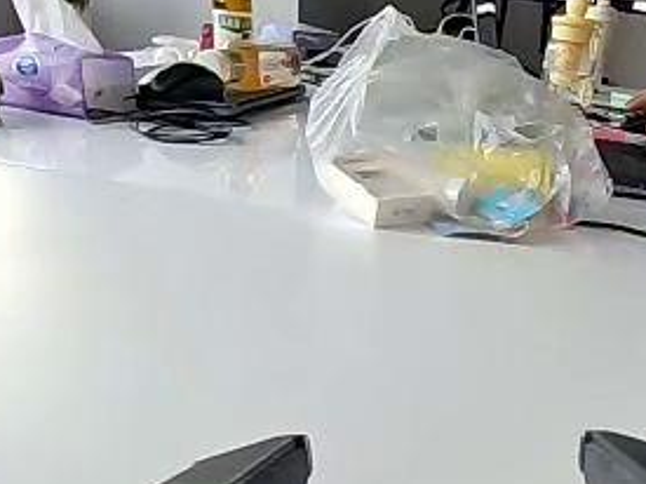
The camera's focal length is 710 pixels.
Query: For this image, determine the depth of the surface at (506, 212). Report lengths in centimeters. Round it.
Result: 59 centimeters
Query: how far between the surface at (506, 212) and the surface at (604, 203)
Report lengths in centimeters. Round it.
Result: 12 centimeters
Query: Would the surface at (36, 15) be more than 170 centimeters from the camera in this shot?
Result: no
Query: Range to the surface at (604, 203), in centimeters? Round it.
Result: 64 centimeters
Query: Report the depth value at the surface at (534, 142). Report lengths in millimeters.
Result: 637 millimeters
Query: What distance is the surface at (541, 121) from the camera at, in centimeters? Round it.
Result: 64 centimeters
